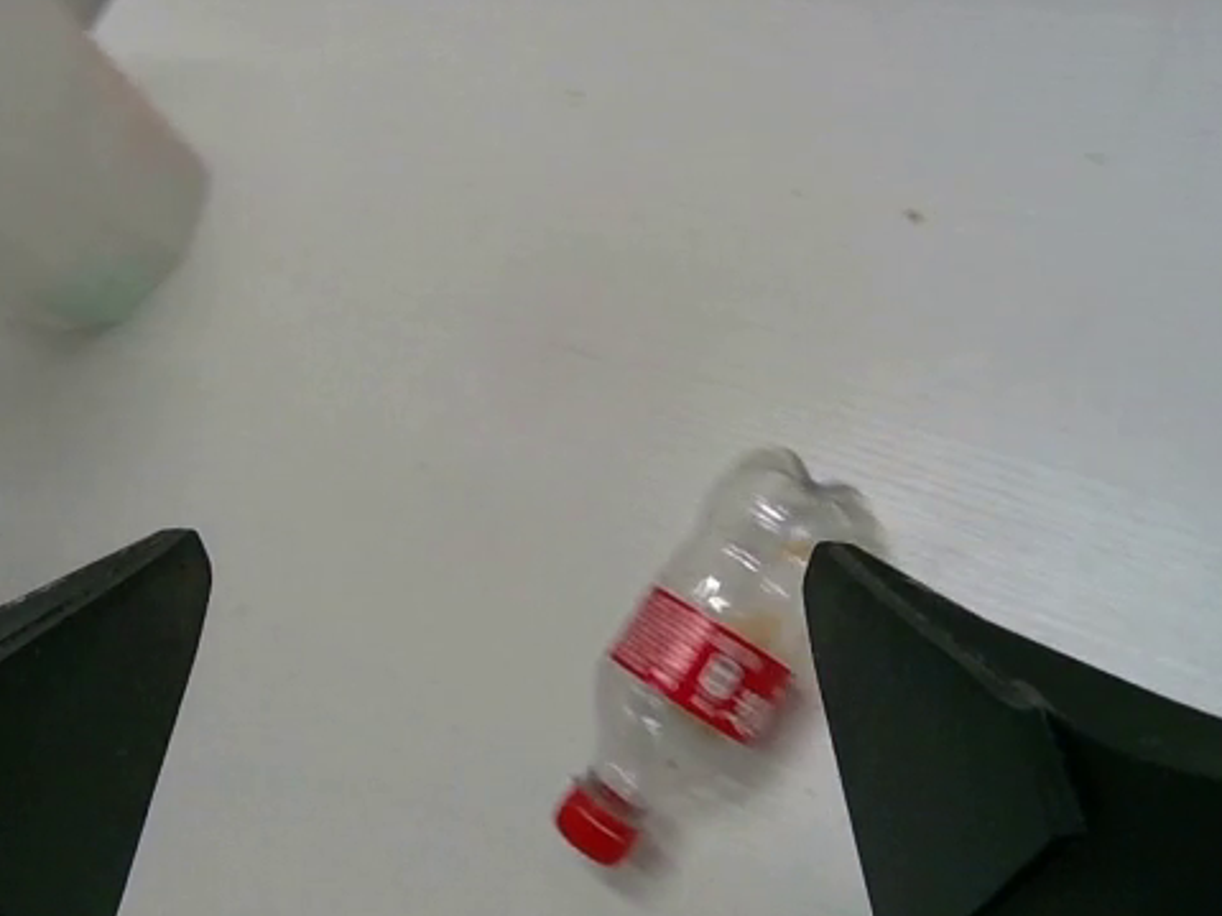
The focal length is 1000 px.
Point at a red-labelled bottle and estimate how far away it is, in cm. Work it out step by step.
Location: (695, 679)
Opposite edges: (585, 852), (821, 485)
Span in the image = √((821 - 585)² + (852 - 485)²) = 436 px
Actual span ≈ 15.6 cm
Distance from the camera = focal length × actual span / span in the image = 1000 × 15.6 / 436 = 35.8 cm
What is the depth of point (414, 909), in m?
0.414
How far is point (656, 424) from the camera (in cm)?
45.3
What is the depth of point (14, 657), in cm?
9.7
